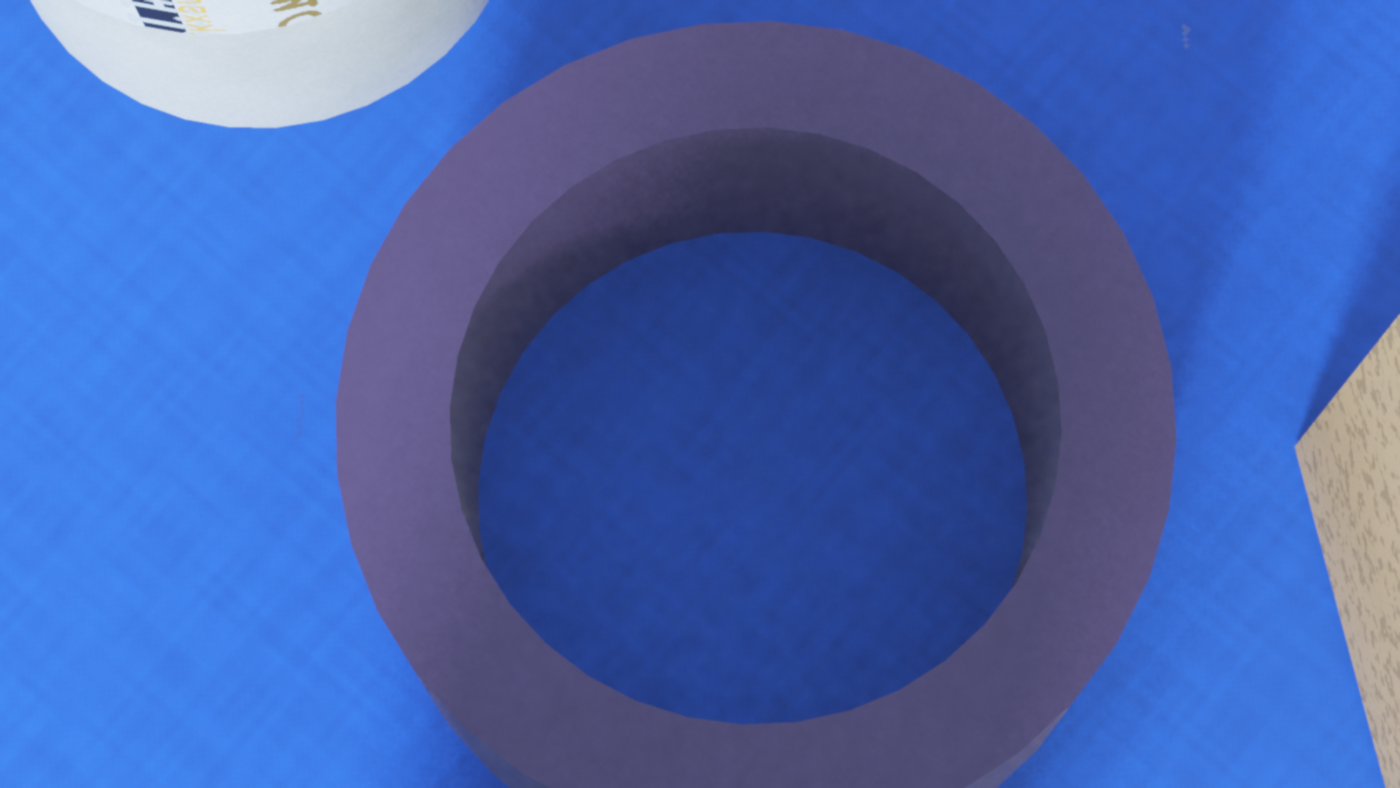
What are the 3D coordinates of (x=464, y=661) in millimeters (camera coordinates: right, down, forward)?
(-29, 33, 402)

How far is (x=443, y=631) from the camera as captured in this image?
40.3 cm

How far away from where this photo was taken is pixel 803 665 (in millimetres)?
450

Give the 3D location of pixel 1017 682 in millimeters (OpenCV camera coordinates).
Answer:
(39, 35, 401)

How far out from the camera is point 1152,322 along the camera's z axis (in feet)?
1.35

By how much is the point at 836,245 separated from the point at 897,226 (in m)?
0.02

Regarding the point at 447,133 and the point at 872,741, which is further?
the point at 447,133

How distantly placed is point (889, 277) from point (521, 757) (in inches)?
3.93

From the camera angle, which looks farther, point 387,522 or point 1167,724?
point 1167,724

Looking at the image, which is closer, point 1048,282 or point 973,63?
point 1048,282

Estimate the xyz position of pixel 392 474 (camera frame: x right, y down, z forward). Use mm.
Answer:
(-38, 10, 407)

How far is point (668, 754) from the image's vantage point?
0.40 metres

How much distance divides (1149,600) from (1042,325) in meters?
0.06

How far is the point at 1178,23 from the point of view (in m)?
0.47

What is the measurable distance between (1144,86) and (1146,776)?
0.10 metres

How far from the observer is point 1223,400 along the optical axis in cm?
45.8

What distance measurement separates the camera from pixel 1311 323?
1.510 feet

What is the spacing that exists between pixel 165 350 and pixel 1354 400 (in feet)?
0.54

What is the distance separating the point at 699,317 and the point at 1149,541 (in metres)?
0.08

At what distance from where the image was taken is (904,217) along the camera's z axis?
436mm

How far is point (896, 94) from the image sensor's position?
1.372 feet
